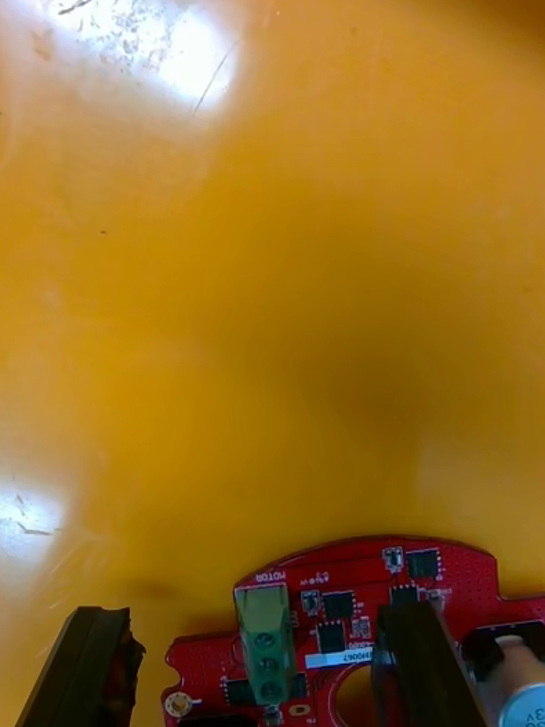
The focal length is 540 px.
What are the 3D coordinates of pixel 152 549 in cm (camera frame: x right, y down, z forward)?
(-2.4, 3.8, 10.9)

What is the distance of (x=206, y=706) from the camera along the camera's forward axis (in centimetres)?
11.5

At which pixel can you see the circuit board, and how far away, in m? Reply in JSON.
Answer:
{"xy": [356, 575], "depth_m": 0.110}

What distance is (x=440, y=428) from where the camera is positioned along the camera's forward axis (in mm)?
104

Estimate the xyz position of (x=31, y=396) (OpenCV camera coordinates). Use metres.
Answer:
(-0.045, 0.006, 0.099)

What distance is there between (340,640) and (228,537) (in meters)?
0.033

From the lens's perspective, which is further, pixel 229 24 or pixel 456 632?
pixel 456 632

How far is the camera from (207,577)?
4.40 inches

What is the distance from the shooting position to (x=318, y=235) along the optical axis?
9.2 cm

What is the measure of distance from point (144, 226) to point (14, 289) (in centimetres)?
2.6

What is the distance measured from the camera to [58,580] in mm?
111

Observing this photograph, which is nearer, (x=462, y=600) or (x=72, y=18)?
(x=72, y=18)

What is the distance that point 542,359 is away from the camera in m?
0.100

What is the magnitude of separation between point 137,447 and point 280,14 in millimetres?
77

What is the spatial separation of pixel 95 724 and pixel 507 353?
9.0 centimetres

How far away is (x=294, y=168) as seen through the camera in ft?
0.293

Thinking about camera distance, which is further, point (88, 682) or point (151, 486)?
point (151, 486)

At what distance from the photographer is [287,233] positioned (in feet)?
0.303
